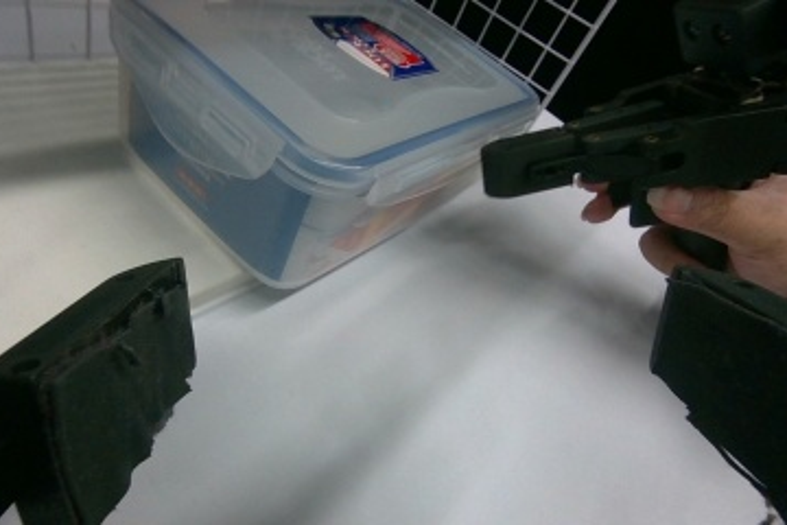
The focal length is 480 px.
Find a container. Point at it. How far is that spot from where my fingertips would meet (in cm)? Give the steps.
Where the fingertips would meet: pixel (418, 294), depth ≈ 11.4 cm
Container: pixel (320, 108), depth ≈ 16.9 cm
Ahead = object depth - fingertip depth = 16.9 - 11.4 = 5.5 cm
Right of the fingertips ≈ -3.0 cm
Down from the fingertips ≈ -6.3 cm
Total distance = √(ahead² + right² + down²) = √(5.5² + (-3.0)² + (-6.3)²) = 8.9 cm
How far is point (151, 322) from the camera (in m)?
0.07
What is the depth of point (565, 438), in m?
0.21
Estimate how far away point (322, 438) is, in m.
0.17
